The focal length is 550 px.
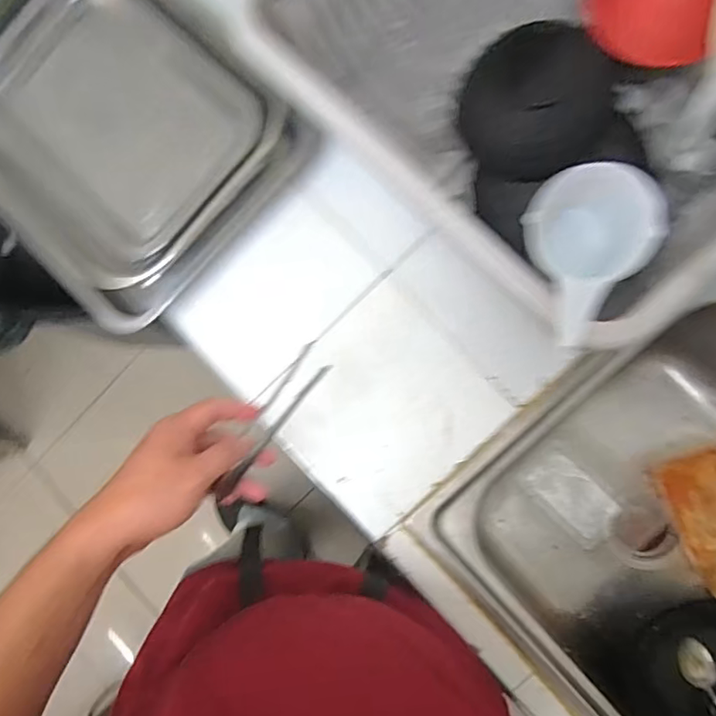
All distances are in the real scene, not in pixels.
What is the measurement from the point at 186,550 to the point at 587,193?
49.01 inches

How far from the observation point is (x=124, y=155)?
609mm

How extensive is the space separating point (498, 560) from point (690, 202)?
43.8cm

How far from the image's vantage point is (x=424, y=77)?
0.566 meters

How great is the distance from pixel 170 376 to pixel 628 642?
134.2cm

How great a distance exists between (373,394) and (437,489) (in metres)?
0.116

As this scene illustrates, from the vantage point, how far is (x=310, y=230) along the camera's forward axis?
60.7cm

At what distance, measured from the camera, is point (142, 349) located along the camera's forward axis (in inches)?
61.65

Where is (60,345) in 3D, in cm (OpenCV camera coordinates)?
(-79.5, -2.5, 143.8)

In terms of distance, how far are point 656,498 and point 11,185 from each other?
825mm

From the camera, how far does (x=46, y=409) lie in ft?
4.728

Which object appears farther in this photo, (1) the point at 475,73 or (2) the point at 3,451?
(2) the point at 3,451

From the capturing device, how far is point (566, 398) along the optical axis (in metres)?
0.572

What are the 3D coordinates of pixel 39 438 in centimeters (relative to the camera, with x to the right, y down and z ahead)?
(-87.7, 22.7, 143.3)

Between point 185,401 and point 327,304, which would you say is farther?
point 185,401

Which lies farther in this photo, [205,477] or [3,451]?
[3,451]

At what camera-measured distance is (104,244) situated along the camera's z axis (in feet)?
1.890

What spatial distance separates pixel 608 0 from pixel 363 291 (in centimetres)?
30.4

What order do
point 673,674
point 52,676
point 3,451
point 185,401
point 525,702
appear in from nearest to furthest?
point 52,676 < point 525,702 < point 673,674 < point 3,451 < point 185,401

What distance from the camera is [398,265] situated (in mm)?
594

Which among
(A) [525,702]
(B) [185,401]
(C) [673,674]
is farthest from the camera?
(B) [185,401]

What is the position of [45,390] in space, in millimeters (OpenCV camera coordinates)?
(-846, 95, 1431)

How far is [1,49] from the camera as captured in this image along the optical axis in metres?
0.608
